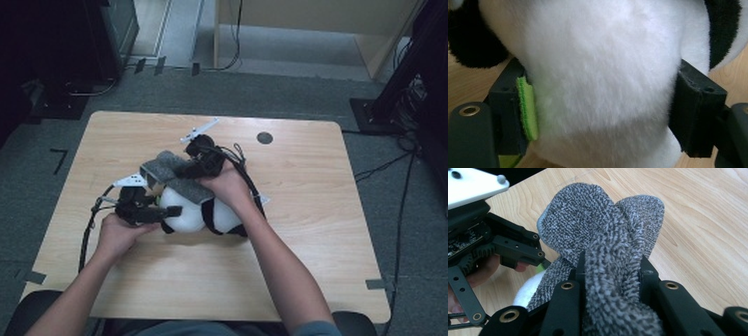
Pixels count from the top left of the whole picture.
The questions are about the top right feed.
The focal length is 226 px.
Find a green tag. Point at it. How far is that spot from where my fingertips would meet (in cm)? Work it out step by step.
Where the fingertips would meet: at (593, 79), depth ≈ 11.2 cm
Green tag: at (527, 107), depth ≈ 8.3 cm
Ahead = object depth − fingertip depth = 8.3 − 11.2 = -2.9 cm
Right of the fingertips ≈ -2.7 cm
Down from the fingertips ≈ 0.9 cm
Distance = √(ahead² + right² + down²) = √((-2.9)² + (-2.7)² + 0.9²) = 4.1 cm
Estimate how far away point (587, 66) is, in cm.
7.9
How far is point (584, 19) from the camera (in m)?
0.094
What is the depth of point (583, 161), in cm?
8.7
